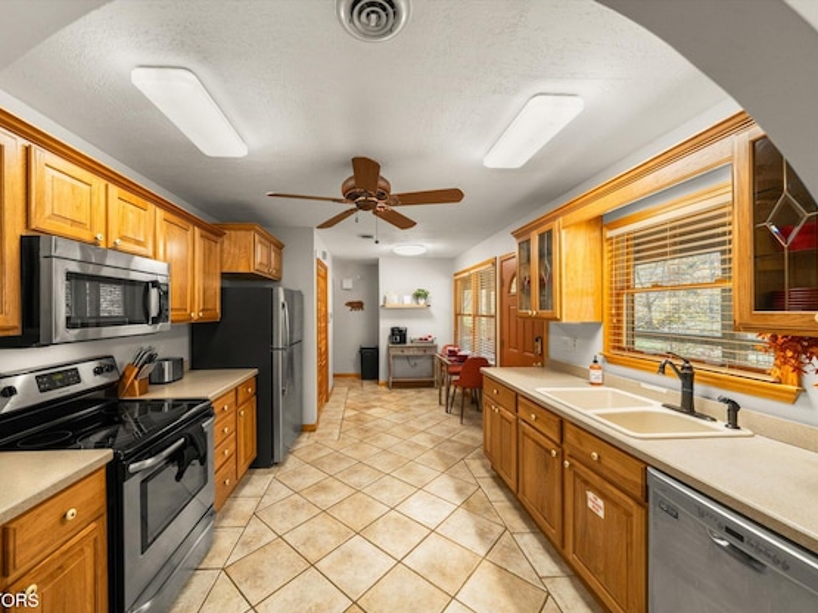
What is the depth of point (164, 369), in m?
2.48
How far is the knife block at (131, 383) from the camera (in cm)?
213.5
